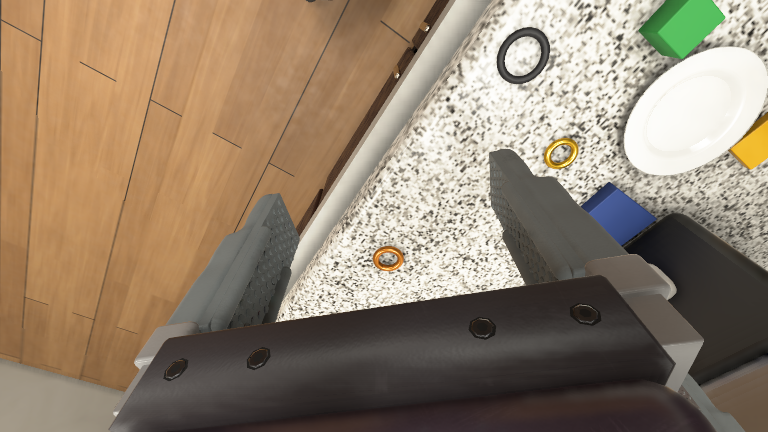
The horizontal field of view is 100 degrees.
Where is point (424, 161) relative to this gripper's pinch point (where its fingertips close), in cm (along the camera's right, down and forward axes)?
(5.8, -7.2, 32.8)

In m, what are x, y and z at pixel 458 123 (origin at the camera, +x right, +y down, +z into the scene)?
(0.103, -0.128, 0.450)

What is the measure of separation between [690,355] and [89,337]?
120.76 inches

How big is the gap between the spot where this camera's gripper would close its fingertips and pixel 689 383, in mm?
254

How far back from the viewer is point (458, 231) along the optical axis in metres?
0.551

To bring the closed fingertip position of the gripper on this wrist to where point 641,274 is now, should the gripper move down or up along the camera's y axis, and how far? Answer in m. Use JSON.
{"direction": "down", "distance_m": 0.021}

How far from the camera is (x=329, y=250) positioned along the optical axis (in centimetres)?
58.1

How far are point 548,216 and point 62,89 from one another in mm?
1905

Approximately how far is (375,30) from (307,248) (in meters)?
0.948

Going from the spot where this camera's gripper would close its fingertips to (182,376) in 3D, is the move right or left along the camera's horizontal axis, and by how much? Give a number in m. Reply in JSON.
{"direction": "left", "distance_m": 0.041}

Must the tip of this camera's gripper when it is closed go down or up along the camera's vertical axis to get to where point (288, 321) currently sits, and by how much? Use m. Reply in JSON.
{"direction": "down", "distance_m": 0.031}

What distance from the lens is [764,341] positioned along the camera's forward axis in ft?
1.210

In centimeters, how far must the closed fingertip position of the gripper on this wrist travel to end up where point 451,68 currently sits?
34.3

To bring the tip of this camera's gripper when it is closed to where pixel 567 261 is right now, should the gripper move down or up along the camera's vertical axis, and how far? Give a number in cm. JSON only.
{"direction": "down", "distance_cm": 1.9}

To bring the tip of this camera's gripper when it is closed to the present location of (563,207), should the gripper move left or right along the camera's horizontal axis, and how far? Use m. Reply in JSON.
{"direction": "right", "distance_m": 0.053}

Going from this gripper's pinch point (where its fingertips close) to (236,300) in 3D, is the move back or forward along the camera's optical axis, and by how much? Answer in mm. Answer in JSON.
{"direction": "back", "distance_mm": 55}

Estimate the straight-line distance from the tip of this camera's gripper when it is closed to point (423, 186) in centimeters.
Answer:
35.8

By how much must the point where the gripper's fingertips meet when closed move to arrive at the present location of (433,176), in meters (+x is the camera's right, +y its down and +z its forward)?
(0.074, -0.052, 0.342)

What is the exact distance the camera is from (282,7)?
1.176 m

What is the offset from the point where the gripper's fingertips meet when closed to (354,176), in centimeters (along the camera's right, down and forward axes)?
(-5.3, -6.1, 41.9)
